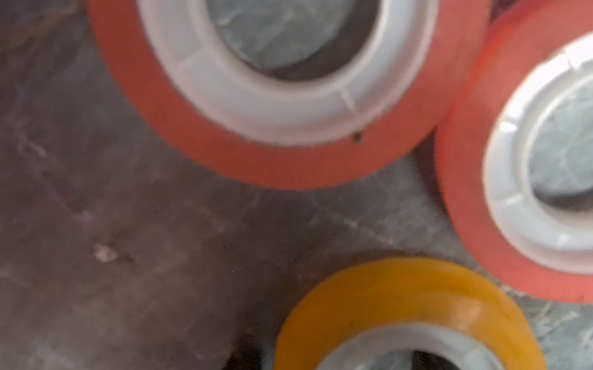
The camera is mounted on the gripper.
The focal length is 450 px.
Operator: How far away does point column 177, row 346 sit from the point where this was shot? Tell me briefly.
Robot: Relative to the camera, point column 177, row 346 sits at a depth of 10.2 cm.
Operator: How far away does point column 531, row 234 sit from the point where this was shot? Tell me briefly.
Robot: Relative to the camera, point column 531, row 234 sits at a depth of 7.3 cm.
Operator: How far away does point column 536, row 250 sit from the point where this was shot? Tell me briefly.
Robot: Relative to the camera, point column 536, row 250 sits at a depth of 7.5 cm.
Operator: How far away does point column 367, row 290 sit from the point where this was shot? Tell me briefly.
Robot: Relative to the camera, point column 367, row 290 sits at a depth of 8.4 cm.
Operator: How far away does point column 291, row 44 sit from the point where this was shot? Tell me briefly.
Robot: Relative to the camera, point column 291, row 44 sits at a depth of 6.8 cm.
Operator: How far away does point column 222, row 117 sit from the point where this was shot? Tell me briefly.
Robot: Relative to the camera, point column 222, row 117 sits at a depth of 6.8 cm.
